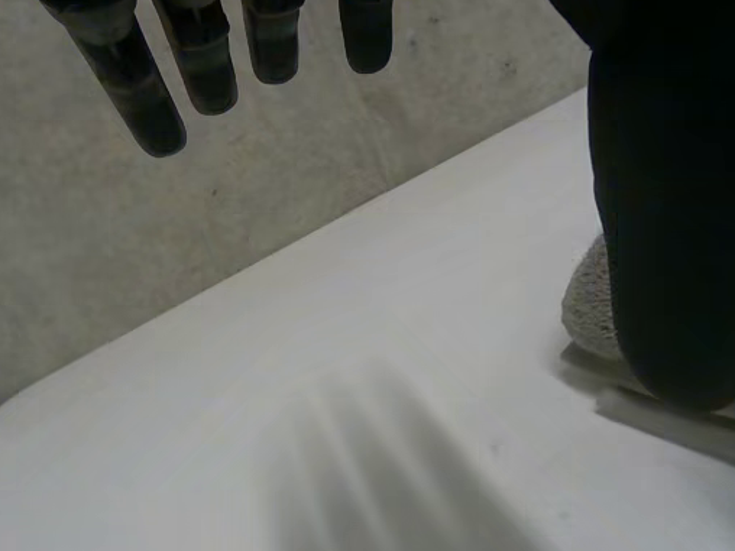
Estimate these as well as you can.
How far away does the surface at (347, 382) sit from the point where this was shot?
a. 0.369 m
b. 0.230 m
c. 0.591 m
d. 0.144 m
a.

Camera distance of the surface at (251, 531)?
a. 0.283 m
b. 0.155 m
a.

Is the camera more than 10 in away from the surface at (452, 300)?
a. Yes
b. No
a.

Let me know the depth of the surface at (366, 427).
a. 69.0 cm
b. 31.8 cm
b.

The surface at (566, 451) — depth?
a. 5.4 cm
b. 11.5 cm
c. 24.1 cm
c.

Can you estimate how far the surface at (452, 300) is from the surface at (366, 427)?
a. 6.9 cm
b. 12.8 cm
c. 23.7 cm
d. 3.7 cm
b.

